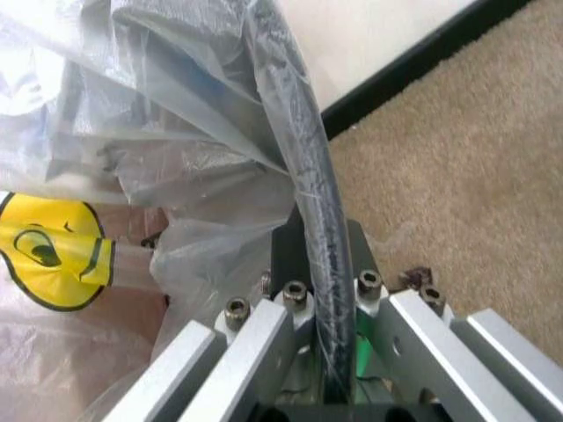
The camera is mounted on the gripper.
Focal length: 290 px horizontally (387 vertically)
Depth estimate for point (296, 19), please. Give it in cm.
33.8
Depth estimate for point (306, 311), please. Give it in cm.
9.2
Depth estimate for point (357, 311), please. Give it in cm.
9.4
Depth estimate for point (427, 202), please. Give it in cm.
39.4
Depth estimate for point (422, 182), please. Give it in cm.
40.7
Depth estimate for point (413, 159), please. Give it in cm.
42.3
Where along the depth axis is point (376, 311), counting from the camera (cm)?
9.2
